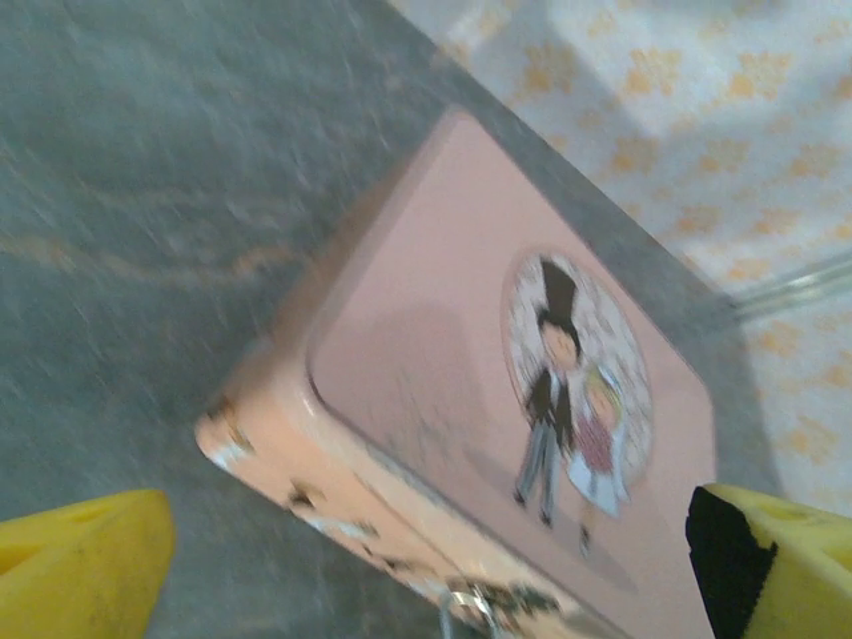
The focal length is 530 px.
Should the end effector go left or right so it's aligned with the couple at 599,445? right
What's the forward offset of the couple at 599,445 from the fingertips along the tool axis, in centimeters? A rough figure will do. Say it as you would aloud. eleven centimetres
